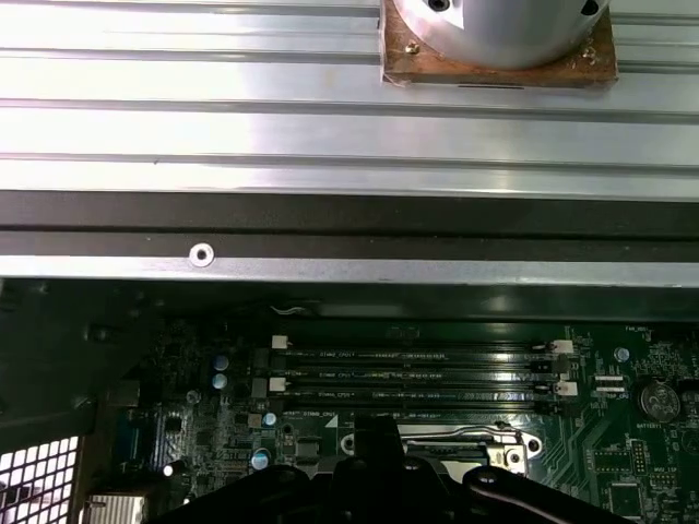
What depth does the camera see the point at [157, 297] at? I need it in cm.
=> It's about 17.7 cm away.
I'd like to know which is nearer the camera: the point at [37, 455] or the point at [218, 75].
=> The point at [37, 455].
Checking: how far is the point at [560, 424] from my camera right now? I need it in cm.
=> Approximately 22.3 cm.
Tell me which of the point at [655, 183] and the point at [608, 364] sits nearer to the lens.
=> The point at [608, 364] is closer.
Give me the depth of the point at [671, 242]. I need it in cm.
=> 9.0 cm.
